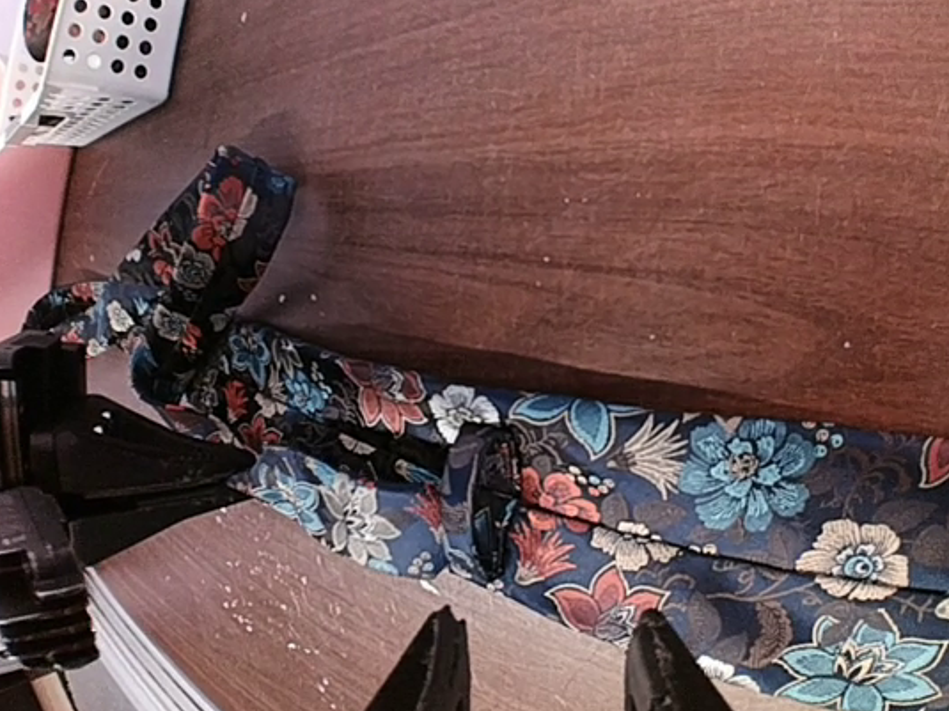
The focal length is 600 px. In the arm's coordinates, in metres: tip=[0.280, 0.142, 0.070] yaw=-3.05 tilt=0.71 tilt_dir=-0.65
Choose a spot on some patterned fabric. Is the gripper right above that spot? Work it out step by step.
Patterned fabric: pixel (903, 577)
Where the gripper would land: (665, 543)
Error right in the picture ~ 0.058 m
Error up in the picture ~ -0.004 m
Picture right, in the arm's axes = (cos(yaw), sin(yaw)) = (cos(-3.05), sin(-3.05)) = (-0.996, -0.091)
Picture up, in the arm's axes = (-sin(yaw), cos(yaw)) = (0.091, -0.996)
Move = error right * picture right + error up * picture up = 0.058 * (-0.996, -0.091) + (-0.004) * (0.091, -0.996) = (-0.058, -0.001) m
Goal = tip + move = (0.280, 0.142) + (-0.058, -0.001) = (0.222, 0.141) m
Distance to move = sqrt((-0.058)**2 + (-0.001)**2) = 0.058 m
Lined up (within 0.02 m)? 0.058 >= 0.02, so no
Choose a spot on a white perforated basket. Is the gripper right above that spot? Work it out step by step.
White perforated basket: pixel (107, 71)
Where the gripper would land: (665, 543)
Error right in the picture ~ -0.281 m
Error up in the picture ~ 0.202 m
Picture right, in the arm's axes = (cos(yaw), sin(yaw)) = (cos(-3.05), sin(-3.05)) = (-0.996, -0.091)
Picture up, in the arm's axes = (-sin(yaw), cos(yaw)) = (0.091, -0.996)
Move = error right * picture right + error up * picture up = -0.281 * (-0.996, -0.091) + 0.202 * (0.091, -0.996) = (0.298, -0.176) m
Goal = tip + move = (0.280, 0.142) + (0.298, -0.176) = (0.578, -0.034) m
Distance to move = sqrt(0.298**2 + (-0.176)**2) = 0.346 m
Lined up (within 0.02 m)? 0.346 >= 0.02, so no
